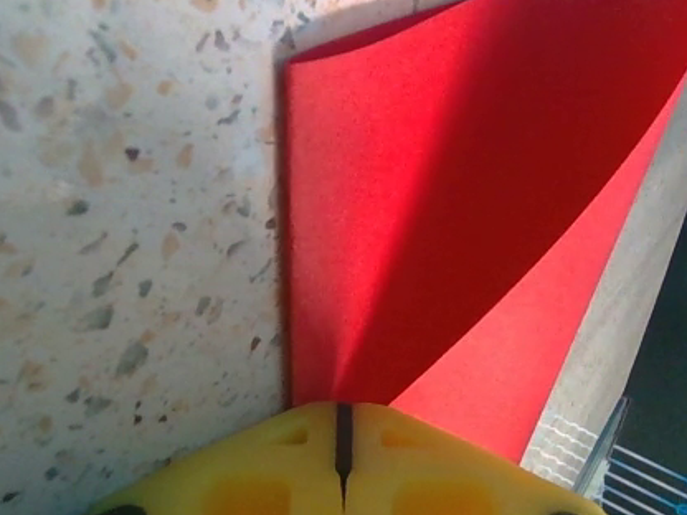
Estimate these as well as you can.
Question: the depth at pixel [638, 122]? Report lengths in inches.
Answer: 3.8 inches

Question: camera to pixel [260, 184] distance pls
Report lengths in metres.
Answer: 0.069 metres

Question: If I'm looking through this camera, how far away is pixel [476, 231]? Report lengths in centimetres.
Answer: 9.4 centimetres

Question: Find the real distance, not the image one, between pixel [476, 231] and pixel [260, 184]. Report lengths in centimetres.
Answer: 3.8 centimetres

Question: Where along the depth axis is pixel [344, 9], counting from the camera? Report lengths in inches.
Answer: 2.7 inches

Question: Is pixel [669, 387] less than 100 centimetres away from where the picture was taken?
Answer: Yes

